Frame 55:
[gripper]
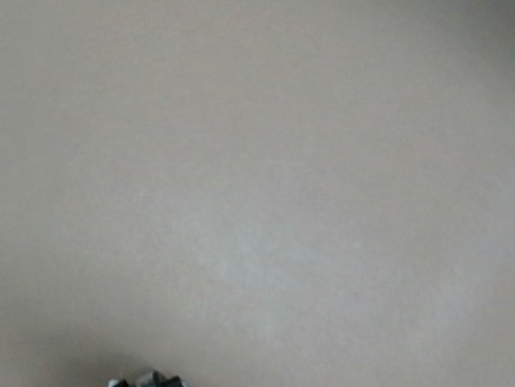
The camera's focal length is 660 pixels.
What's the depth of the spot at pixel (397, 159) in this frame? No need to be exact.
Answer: Around 18 inches.
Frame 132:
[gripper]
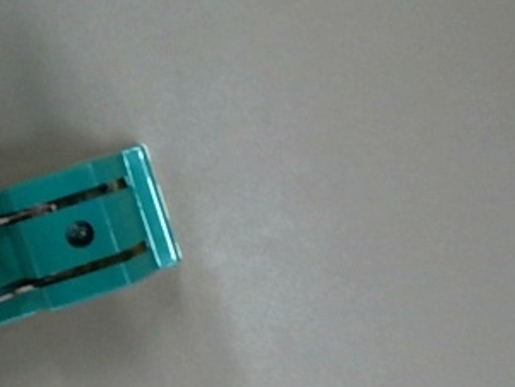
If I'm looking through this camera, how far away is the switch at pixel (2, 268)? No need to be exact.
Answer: Around 8 inches.
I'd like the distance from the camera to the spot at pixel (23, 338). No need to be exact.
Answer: Around 10 inches.
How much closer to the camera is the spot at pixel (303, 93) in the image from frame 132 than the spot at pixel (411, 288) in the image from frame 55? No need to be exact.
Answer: 7 inches.
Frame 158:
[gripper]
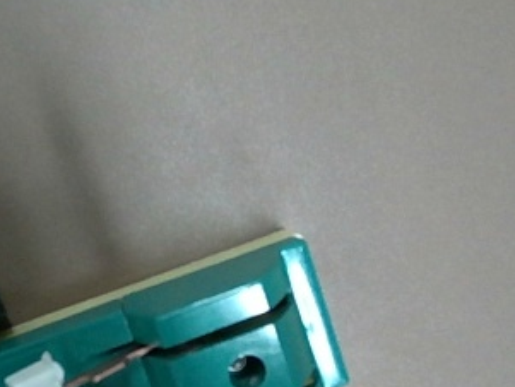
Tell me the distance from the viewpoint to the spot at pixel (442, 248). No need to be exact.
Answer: Around 8 inches.
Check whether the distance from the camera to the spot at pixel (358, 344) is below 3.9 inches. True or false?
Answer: False.
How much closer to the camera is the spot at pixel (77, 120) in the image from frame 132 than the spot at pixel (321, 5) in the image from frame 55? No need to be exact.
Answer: 8 inches.
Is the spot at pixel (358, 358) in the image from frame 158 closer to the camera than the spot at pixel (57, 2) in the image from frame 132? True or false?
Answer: True.
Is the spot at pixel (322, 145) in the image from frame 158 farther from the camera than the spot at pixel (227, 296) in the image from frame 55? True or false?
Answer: False.
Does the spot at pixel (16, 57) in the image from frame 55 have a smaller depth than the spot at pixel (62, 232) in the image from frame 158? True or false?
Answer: False.
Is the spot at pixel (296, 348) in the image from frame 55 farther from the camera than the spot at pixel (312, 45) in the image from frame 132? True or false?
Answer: True.
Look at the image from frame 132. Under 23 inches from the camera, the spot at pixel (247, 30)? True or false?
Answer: True.
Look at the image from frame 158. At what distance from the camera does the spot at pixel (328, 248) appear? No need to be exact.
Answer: Around 8 inches.
